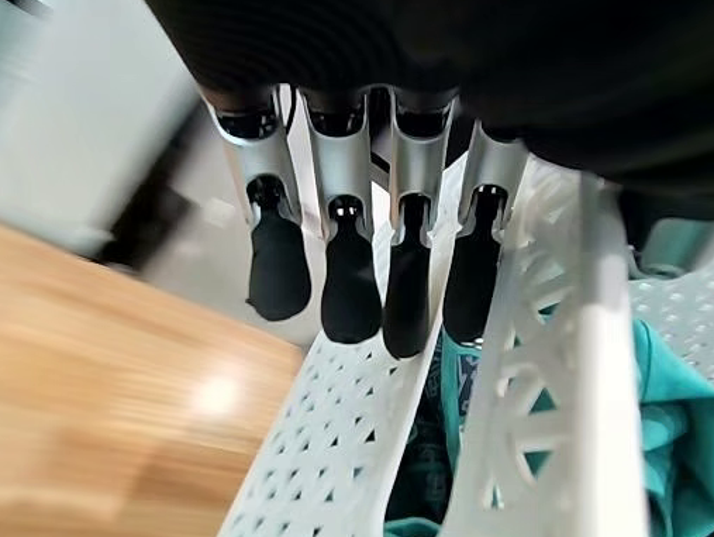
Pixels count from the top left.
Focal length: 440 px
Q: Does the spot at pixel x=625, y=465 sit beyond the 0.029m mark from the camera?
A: Yes
